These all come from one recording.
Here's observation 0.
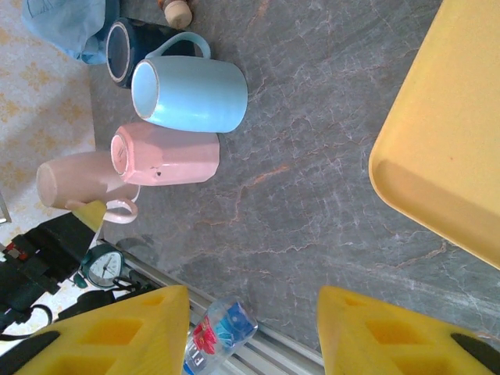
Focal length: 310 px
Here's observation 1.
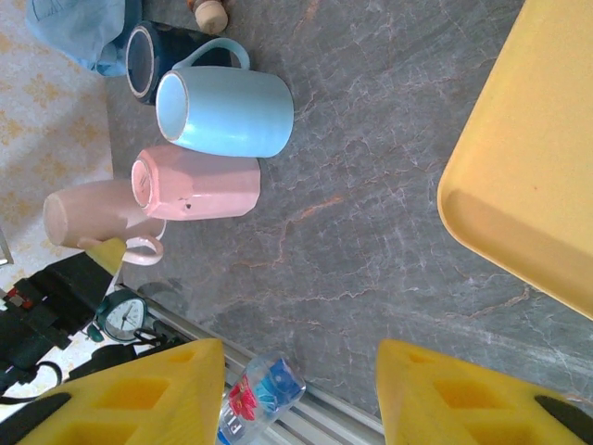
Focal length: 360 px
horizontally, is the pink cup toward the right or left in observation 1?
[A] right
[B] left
[B]
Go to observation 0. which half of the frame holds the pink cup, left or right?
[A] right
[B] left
[B]
